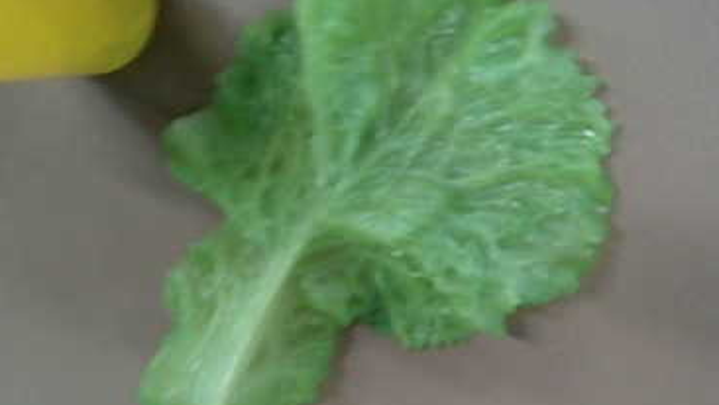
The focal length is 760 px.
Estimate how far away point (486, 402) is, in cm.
23.1
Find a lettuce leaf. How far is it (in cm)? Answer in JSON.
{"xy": [382, 189], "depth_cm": 20.3}
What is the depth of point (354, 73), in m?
0.20
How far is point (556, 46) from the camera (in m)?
0.20
